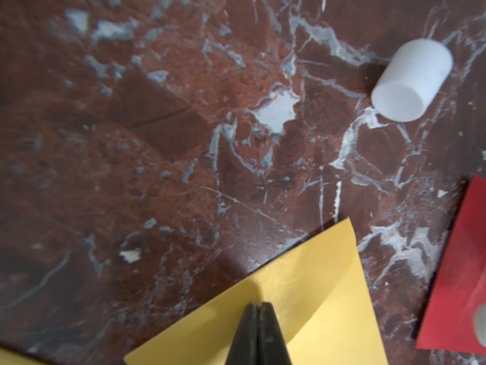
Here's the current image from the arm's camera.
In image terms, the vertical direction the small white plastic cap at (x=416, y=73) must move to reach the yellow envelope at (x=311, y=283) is down.
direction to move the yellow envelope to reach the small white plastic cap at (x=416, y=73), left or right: right
